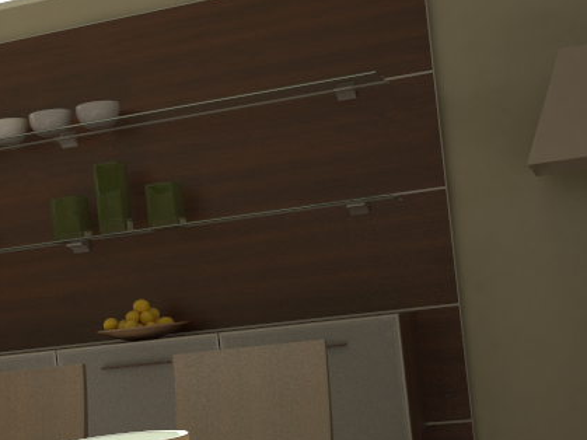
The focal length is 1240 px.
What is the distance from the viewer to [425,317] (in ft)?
14.5

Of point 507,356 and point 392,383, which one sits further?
point 507,356

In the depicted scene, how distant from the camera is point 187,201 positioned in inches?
183

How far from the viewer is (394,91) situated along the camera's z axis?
4.48 m

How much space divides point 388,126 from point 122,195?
975 millimetres

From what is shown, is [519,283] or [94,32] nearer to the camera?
[519,283]

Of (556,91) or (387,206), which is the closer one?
(556,91)

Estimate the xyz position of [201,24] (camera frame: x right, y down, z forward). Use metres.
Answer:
(-0.35, -0.72, 4.66)

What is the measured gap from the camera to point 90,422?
14.2ft

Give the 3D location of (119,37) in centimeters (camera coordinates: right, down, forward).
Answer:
(-66, -69, 474)

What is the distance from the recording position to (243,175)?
460 centimetres

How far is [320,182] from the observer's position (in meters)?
4.53

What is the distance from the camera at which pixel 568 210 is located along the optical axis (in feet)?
14.3

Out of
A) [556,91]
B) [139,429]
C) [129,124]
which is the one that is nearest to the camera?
[556,91]

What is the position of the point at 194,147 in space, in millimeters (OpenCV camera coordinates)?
(-371, -268, 4650)

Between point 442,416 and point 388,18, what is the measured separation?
1.40 m

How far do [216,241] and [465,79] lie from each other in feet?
3.43

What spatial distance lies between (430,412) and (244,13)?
5.20 feet

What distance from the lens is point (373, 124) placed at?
4.50 meters

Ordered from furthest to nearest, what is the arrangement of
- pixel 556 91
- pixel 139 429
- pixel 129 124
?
pixel 129 124
pixel 139 429
pixel 556 91

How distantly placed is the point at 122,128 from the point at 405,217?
1.10 m

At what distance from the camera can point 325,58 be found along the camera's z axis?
179 inches

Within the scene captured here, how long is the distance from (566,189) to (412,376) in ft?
2.68
